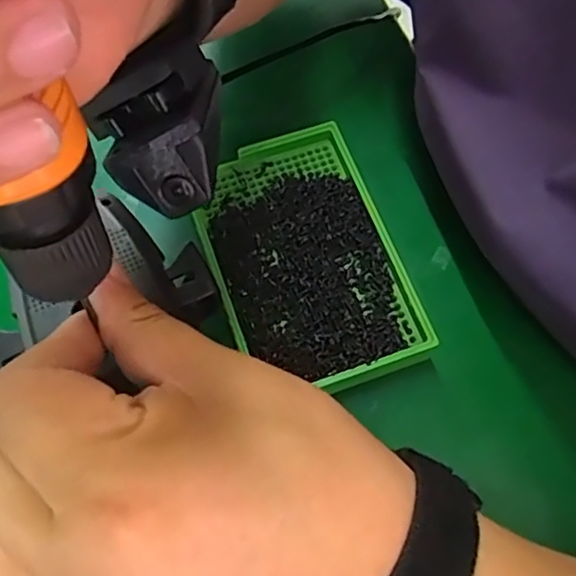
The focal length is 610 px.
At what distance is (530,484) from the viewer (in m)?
0.327

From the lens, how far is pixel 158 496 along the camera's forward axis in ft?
0.454

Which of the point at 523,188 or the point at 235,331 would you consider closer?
the point at 523,188

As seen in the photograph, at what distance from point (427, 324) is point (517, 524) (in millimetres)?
119

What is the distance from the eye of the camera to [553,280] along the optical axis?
0.254 metres

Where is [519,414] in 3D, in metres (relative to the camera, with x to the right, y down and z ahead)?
(0.133, 0.073, 0.351)

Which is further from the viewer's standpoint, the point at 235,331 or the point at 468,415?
the point at 468,415

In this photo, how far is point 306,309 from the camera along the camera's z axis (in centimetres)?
30.0

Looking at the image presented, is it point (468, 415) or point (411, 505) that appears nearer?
point (411, 505)

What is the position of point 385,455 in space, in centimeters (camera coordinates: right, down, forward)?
(2.8, 4.9, 17.8)

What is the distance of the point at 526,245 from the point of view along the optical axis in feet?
0.870

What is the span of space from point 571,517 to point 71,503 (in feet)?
0.880

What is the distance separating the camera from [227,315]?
0.969 feet

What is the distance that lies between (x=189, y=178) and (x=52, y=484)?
0.316 feet

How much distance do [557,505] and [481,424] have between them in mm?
57

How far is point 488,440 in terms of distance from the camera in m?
0.347

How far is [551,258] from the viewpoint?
0.254 m

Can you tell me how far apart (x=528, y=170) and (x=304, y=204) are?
112 millimetres

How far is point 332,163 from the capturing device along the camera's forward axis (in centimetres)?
33.8

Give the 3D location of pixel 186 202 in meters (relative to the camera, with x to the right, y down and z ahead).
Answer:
(-0.032, -0.027, 0.194)

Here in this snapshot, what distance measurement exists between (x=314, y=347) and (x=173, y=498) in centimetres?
15.9

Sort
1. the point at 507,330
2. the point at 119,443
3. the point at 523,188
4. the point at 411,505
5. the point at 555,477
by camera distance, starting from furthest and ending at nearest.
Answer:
1. the point at 507,330
2. the point at 555,477
3. the point at 523,188
4. the point at 411,505
5. the point at 119,443

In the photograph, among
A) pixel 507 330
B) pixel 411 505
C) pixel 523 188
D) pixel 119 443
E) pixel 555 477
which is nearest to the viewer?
pixel 119 443
